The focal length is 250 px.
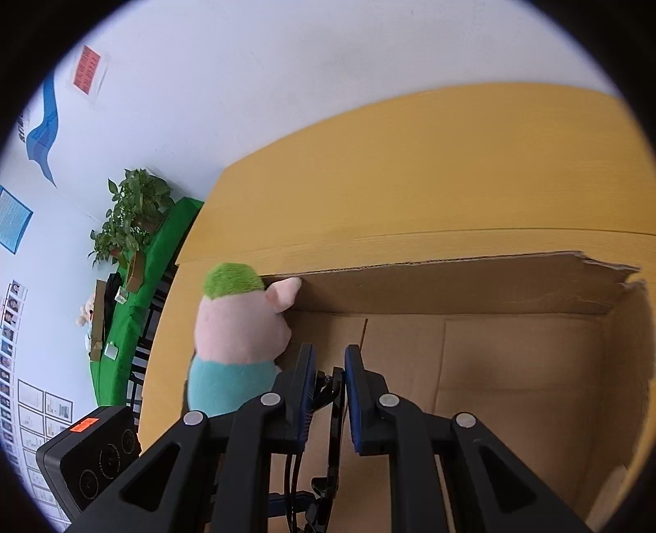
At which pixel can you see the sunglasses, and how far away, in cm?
(333,393), 10.6 cm

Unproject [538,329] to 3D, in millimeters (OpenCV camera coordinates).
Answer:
(180, 41, 158)

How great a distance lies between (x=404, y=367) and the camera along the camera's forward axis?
0.214 metres

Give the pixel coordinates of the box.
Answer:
(451,287)

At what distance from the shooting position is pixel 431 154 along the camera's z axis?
31.5 cm

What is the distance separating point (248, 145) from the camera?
67.4 centimetres

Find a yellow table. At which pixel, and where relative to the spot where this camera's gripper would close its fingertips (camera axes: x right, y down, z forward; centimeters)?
(410, 164), offset (11.9, -21.1, 19.9)

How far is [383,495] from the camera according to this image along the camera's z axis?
16.4 cm

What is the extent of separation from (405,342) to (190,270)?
0.546m

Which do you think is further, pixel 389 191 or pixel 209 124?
pixel 209 124

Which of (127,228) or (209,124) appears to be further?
(127,228)

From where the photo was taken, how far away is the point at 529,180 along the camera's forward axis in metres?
0.217

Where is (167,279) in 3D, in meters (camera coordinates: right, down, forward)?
(-0.725, -0.015, 0.959)

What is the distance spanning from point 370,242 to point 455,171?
0.154 m

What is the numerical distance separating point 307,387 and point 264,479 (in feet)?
0.141

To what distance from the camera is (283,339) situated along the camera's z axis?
0.255m

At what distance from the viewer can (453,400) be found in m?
0.178

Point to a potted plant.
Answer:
(131,212)

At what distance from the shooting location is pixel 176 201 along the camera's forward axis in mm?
1031

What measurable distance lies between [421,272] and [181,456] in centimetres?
17.2

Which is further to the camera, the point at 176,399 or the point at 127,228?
the point at 127,228
